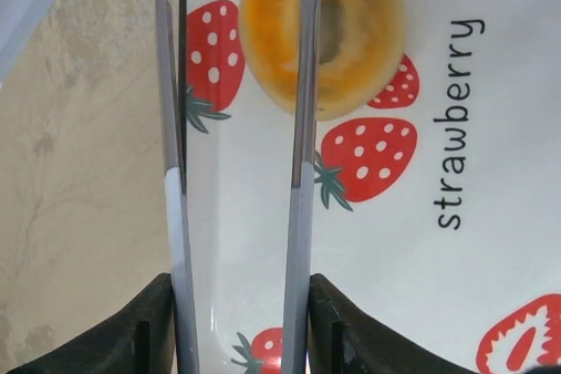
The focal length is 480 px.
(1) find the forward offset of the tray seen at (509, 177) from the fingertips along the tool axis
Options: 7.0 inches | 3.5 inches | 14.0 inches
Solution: 3.5 inches
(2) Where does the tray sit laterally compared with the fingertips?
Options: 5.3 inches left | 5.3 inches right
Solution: 5.3 inches right
